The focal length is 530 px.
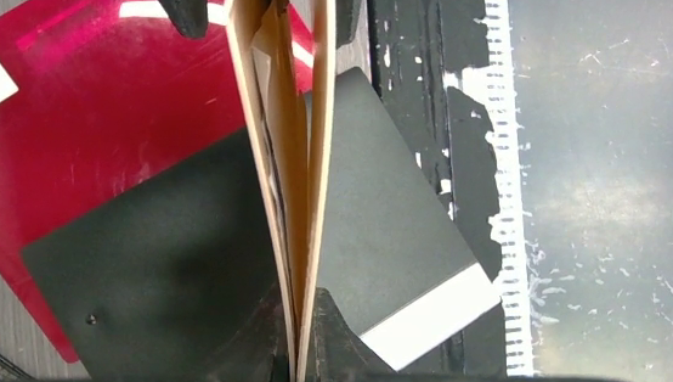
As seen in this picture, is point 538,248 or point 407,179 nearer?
point 407,179

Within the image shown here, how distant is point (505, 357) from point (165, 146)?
0.347m

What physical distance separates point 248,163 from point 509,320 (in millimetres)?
270

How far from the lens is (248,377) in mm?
78

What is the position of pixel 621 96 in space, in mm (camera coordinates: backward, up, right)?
(-525, 89, 272)

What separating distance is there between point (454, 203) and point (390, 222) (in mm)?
66

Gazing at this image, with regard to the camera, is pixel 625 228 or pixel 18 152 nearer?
pixel 18 152

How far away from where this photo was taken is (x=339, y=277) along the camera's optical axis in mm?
431

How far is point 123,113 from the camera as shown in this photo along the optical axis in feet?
1.355

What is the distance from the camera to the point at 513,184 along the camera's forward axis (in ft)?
1.604

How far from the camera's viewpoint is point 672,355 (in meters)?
0.509

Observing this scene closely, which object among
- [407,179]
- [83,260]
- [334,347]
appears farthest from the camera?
[407,179]

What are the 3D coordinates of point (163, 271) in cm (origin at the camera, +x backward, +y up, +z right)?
(-40.2, -6.4, -13.7)

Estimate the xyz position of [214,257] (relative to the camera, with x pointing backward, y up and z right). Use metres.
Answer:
(-0.413, -0.053, -0.098)

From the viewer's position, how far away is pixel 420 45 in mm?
484

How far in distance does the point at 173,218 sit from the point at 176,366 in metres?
0.117

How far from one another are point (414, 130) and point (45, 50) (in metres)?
0.309

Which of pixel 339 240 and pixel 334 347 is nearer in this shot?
pixel 334 347

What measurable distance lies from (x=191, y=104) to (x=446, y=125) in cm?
22.3

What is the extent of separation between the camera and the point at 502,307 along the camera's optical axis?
18.63 inches

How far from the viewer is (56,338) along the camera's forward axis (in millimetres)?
386

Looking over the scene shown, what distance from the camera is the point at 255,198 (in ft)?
1.400

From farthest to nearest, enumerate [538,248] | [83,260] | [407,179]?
[538,248] → [407,179] → [83,260]
